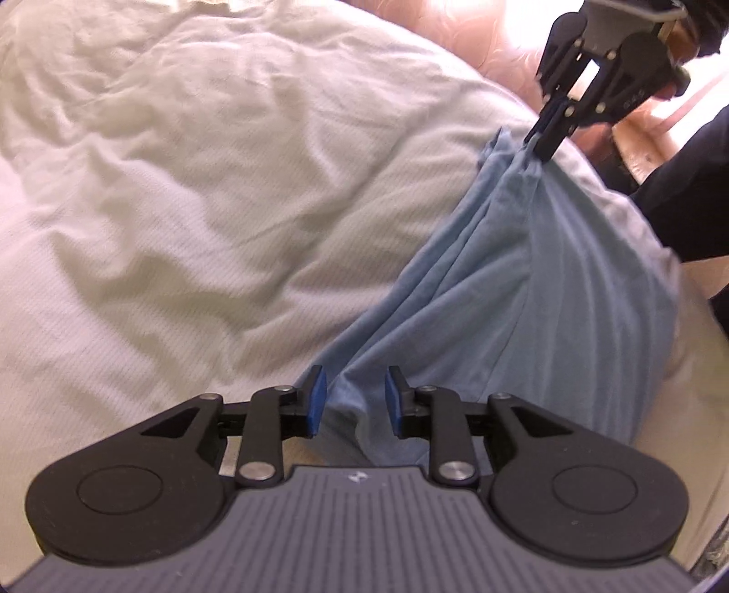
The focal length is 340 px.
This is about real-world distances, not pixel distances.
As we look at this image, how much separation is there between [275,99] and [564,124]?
0.741 feet

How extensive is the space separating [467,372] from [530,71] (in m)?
0.912

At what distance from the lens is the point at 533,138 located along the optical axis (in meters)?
0.227

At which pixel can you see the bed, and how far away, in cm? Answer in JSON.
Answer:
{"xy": [159, 182], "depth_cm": 20.9}

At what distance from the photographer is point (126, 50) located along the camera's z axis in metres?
0.232

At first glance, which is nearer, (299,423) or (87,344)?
(299,423)

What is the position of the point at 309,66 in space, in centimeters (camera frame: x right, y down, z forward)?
(-4.1, -19.5, 24.4)

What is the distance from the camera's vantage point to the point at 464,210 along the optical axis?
0.656 ft

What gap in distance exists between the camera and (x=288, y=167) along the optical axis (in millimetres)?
221

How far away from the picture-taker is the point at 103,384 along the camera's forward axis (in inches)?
6.58

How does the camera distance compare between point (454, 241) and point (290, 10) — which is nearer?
point (454, 241)

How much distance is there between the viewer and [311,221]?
214mm

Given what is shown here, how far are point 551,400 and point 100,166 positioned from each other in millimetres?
384

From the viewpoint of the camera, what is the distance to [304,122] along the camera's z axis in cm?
22.8

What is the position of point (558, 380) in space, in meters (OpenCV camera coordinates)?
(0.135, 0.058, 0.196)

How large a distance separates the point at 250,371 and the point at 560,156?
1.022ft

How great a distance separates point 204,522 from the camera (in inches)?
1.77
